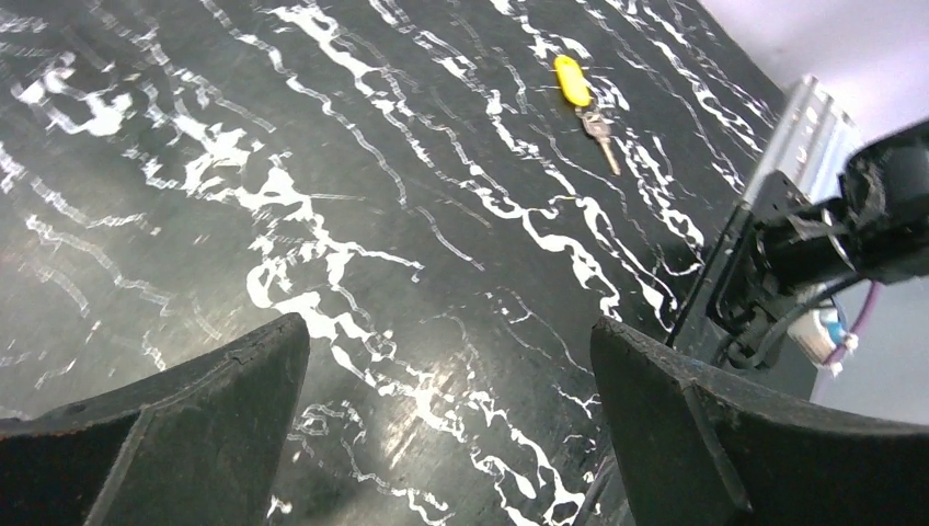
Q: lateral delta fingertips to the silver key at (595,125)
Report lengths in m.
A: Maybe 0.110 m right.
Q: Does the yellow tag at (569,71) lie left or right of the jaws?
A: Right, judging by the image.
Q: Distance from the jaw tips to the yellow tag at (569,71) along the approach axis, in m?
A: 0.272 m forward.
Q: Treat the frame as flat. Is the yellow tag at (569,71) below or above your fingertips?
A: In the frame, the yellow tag at (569,71) is above the fingertips.
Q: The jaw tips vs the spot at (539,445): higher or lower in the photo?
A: The jaw tips are higher in the photo.
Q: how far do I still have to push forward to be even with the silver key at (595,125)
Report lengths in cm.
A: Looks like 23.7 cm.
